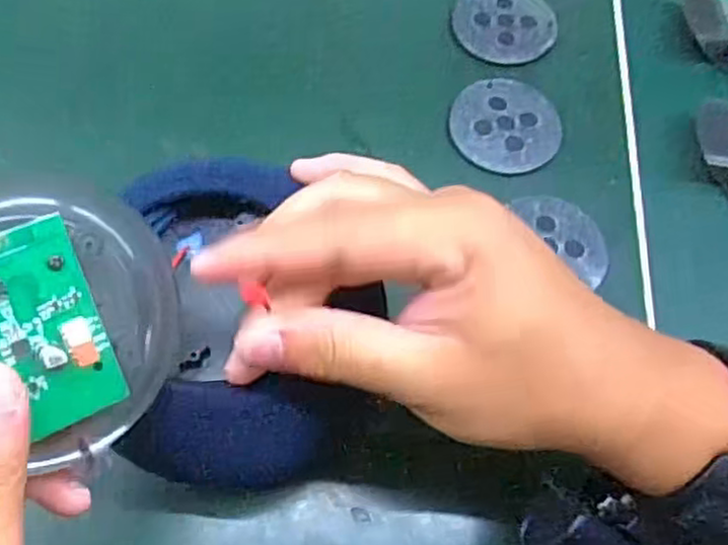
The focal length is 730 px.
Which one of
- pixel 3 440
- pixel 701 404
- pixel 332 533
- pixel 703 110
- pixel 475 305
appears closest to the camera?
pixel 3 440

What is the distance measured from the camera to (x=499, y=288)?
0.224m

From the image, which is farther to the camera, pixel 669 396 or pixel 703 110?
pixel 703 110

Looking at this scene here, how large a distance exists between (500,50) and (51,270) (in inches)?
12.59

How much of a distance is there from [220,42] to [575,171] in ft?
0.730

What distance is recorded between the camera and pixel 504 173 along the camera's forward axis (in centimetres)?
40.8

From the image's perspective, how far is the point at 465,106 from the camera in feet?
1.386

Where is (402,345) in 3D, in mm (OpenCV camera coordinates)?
(12, 23, 231)

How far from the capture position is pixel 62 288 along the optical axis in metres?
0.207

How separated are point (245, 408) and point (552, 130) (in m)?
0.230

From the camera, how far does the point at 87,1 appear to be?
440 millimetres

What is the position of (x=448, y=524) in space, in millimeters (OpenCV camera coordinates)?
(39, 116, 338)

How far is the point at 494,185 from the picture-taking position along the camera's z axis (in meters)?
0.405

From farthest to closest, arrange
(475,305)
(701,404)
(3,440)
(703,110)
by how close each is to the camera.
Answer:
1. (703,110)
2. (701,404)
3. (475,305)
4. (3,440)

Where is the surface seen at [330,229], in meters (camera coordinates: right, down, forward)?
(-0.010, -0.013, 0.220)

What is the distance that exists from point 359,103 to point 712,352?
23.8cm

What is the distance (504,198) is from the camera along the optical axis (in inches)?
15.88

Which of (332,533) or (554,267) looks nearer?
(554,267)

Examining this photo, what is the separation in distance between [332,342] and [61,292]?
0.272 feet

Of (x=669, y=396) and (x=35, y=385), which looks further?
(x=669, y=396)

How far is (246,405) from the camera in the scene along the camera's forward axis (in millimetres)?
340

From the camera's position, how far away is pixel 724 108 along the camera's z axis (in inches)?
16.55

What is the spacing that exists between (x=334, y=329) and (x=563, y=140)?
0.240 metres
